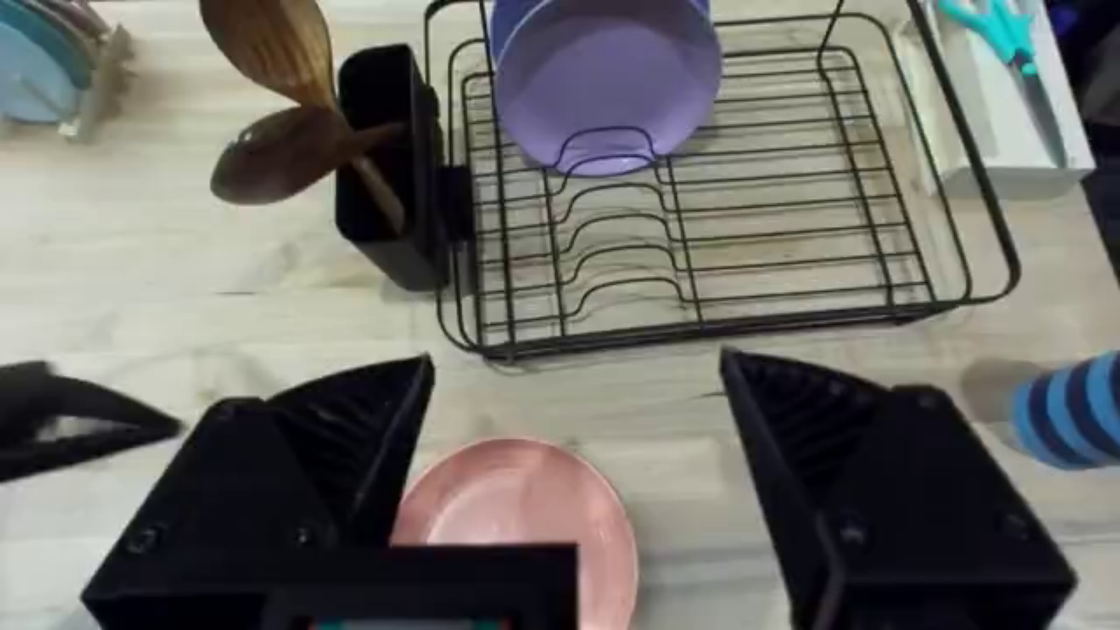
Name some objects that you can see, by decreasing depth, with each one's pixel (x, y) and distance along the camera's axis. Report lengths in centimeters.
- black wire dish rack: [835, 175]; 56.5 cm
- teal scissors: [1008, 34]; 54.2 cm
- white box: [1019, 165]; 51.2 cm
- blue plate: [20, 56]; 50.4 cm
- purple bowl: [583, 86]; 50.2 cm
- black utensil holder: [377, 86]; 47.6 cm
- pink plate: [490, 490]; 46.5 cm
- blue striped cup: [1068, 419]; 43.6 cm
- wooden spoon: [282, 46]; 38.7 cm
- wooden spoon: [280, 154]; 31.3 cm

